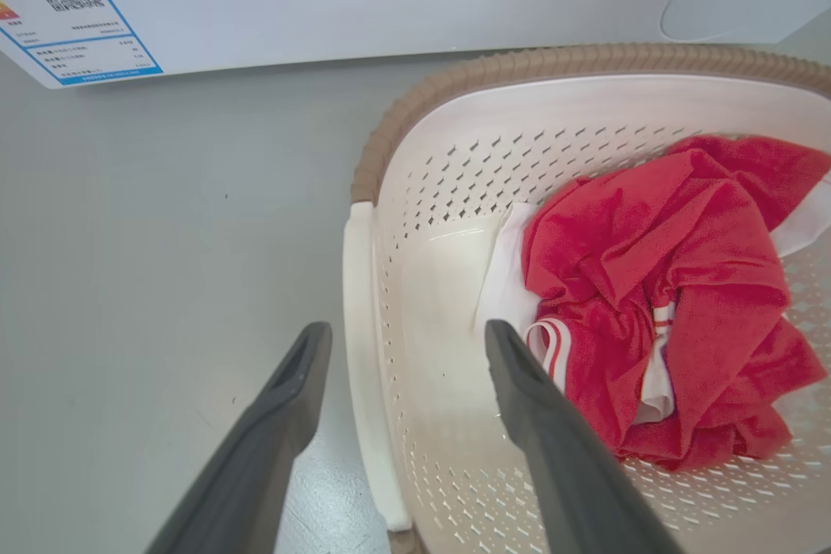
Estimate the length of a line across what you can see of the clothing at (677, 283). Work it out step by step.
True span ~ 20.0 cm
Edge pixels: (650, 460), (700, 136)
Apparent span = sqrt((700 - 650)**2 + (460 - 136)**2) = 328 px
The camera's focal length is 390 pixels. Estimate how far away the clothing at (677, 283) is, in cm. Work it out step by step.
Depth = focal length * true span / apparent span = 390 * 20.0 / 328 = 23.8 cm
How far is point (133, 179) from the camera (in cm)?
28.2
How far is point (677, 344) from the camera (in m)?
0.223
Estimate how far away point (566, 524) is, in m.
0.061
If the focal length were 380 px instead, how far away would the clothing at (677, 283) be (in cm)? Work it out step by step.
Depth = focal length * true span / apparent span = 380 * 20.0 / 328 = 23.2 cm
